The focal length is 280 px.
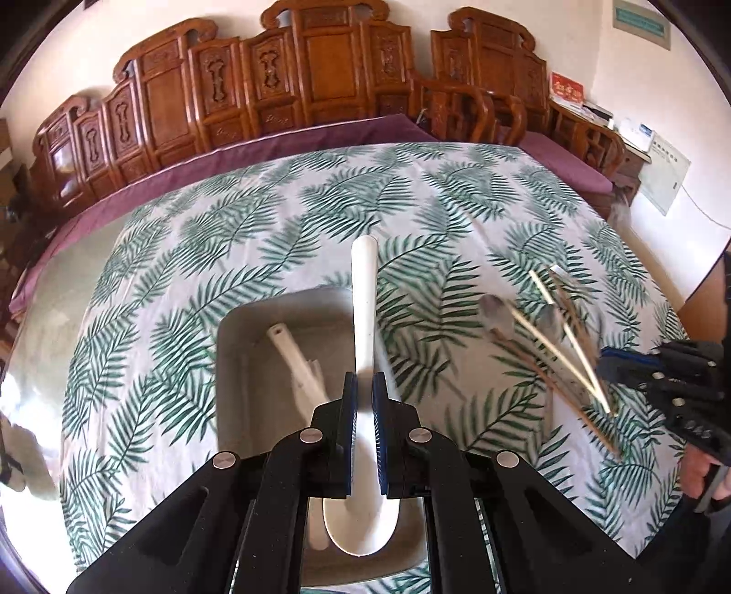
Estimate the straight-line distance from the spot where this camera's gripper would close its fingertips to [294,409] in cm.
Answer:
11.2

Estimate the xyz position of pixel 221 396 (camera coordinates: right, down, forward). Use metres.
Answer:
(-0.101, 0.060, 0.173)

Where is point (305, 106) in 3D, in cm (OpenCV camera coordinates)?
(-24.1, -82.5, 89.4)

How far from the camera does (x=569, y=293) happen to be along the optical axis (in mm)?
286

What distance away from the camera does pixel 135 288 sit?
302 millimetres

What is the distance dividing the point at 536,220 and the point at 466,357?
29.1 cm

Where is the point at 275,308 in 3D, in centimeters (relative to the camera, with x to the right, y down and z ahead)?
(-7.4, -0.2, 22.3)

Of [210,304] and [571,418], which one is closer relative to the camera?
[571,418]

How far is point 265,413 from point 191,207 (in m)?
0.41

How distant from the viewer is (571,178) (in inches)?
28.41

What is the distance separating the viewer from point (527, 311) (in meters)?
0.27

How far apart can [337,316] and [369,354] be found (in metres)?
0.12

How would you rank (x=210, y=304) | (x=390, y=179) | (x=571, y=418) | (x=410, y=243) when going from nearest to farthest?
1. (x=571, y=418)
2. (x=210, y=304)
3. (x=410, y=243)
4. (x=390, y=179)

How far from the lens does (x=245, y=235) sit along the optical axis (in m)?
0.35

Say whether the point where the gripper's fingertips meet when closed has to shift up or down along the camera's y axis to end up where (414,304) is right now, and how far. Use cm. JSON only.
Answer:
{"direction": "up", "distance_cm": 4.1}

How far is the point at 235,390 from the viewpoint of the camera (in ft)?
0.64

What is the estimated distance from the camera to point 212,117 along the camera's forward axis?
81.4cm

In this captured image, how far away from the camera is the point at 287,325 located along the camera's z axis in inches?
9.54

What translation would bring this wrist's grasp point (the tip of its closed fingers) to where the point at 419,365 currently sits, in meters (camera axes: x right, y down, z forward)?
(0.047, 0.013, 0.108)

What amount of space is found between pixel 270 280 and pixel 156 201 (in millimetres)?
425

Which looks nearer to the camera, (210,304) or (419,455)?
(419,455)

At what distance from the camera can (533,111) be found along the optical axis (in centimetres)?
100.0

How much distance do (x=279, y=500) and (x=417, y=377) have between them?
19.0 centimetres

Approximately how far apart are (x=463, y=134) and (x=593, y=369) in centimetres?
77.6

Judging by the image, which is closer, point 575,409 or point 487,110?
point 575,409

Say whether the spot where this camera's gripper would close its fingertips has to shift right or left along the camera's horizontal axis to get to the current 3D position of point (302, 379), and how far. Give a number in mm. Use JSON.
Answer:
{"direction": "left", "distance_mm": 48}

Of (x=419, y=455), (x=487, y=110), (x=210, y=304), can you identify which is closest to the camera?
(x=419, y=455)
